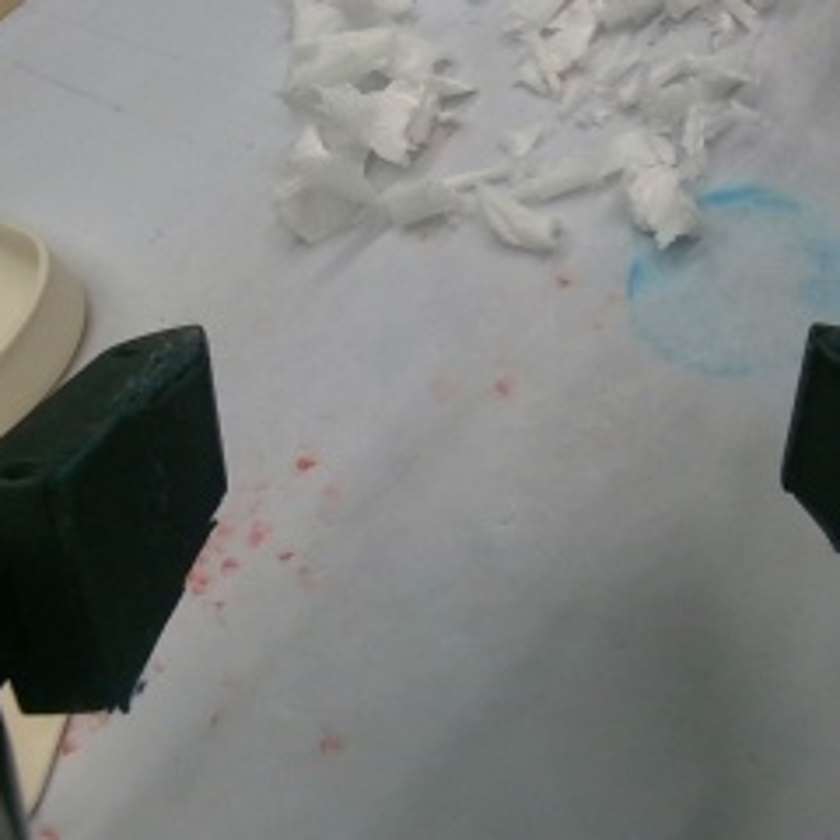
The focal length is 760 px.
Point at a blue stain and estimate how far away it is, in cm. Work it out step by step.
Location: (729, 292)
Endpoints: (664, 355), (820, 225)
Span in pixels = sqrt((820 - 664)^2 + (355 - 225)^2) = 203 px
Actual span ≈ 4.3 cm
Depth = focal length * actual span / span in pixels = 760 * 4.3 / 203 = 16.1 cm
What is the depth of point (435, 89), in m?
0.219
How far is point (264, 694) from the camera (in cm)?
13.9
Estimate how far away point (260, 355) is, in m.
0.187
